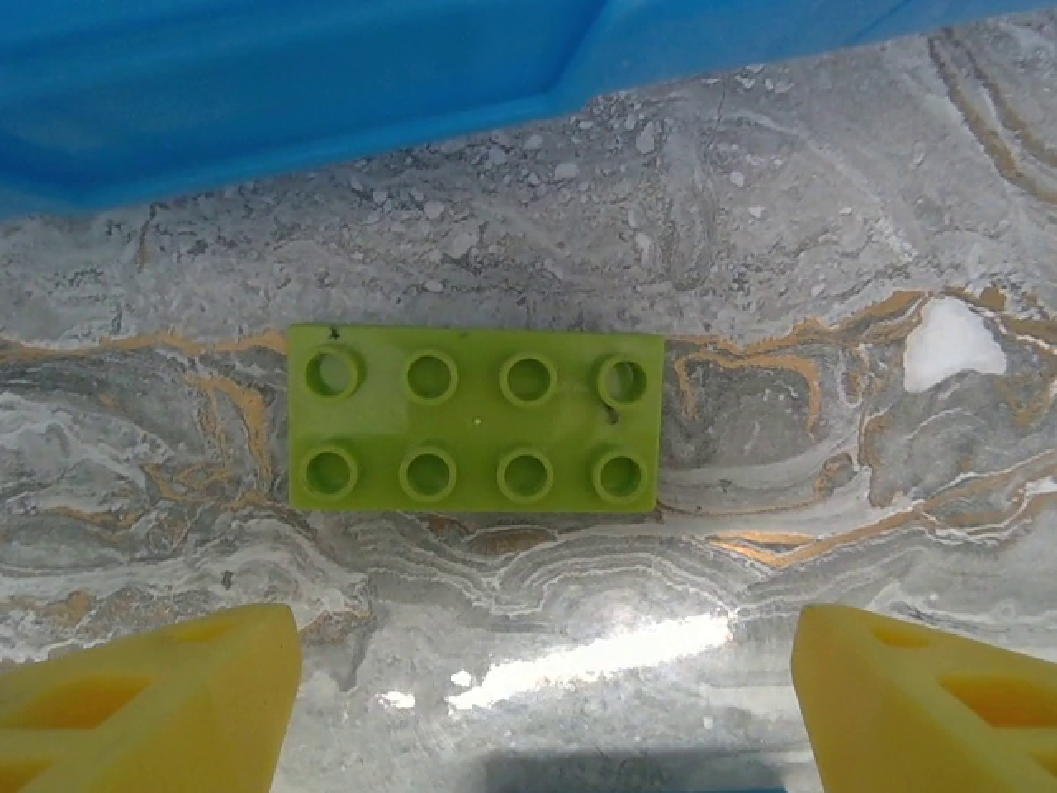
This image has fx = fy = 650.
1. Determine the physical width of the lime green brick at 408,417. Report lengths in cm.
approx. 3.0 cm
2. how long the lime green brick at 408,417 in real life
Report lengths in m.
approx. 0.062 m
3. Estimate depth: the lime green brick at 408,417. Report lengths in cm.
approx. 10.9 cm
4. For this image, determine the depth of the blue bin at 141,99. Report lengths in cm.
approx. 6.2 cm
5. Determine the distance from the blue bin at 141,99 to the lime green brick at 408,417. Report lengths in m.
approx. 0.060 m
